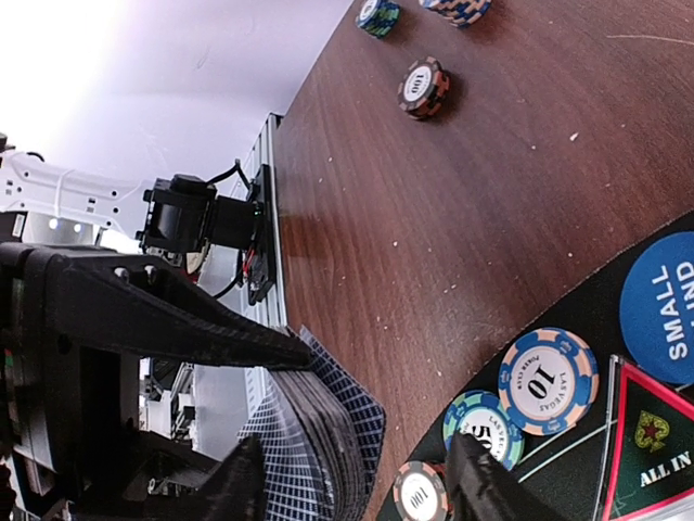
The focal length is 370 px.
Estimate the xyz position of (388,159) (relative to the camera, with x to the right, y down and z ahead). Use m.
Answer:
(0.026, -0.070, 0.255)

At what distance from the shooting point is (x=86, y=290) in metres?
0.079

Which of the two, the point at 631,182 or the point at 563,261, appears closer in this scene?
the point at 631,182

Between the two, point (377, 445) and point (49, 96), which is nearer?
point (377, 445)

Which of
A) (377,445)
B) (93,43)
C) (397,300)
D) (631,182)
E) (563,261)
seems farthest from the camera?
(93,43)

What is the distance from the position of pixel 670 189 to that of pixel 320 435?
5.45 inches

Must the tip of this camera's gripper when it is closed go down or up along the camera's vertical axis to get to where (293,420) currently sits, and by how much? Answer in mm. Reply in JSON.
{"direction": "up", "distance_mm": 17}

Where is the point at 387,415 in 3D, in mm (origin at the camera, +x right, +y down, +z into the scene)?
(21, 93, 204)

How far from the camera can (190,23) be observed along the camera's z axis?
411 millimetres

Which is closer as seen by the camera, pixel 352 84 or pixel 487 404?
pixel 487 404

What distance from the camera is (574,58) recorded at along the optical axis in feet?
0.441

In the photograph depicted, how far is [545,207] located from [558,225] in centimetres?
1.1

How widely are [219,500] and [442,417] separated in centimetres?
12.9

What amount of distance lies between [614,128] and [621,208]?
0.035 m

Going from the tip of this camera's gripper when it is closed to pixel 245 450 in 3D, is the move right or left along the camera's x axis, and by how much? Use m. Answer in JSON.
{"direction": "left", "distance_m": 0.028}

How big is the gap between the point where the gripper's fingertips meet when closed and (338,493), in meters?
0.017

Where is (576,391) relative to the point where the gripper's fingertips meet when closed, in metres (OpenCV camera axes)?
(0.076, -0.008, 0.014)

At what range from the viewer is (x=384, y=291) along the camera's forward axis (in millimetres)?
232

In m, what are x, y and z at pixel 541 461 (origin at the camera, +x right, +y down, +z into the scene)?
(0.075, 0.081, 0.117)

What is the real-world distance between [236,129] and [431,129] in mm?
456

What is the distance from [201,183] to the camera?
0.392 metres

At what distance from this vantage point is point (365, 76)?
30.8 centimetres

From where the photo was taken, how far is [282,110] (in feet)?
1.849

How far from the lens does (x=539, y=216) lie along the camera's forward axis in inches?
5.74

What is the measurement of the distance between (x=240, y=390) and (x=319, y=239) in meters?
0.245

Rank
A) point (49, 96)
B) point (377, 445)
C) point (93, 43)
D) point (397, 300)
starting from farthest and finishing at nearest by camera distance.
point (49, 96) → point (93, 43) → point (397, 300) → point (377, 445)

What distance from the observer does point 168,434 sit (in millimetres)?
841
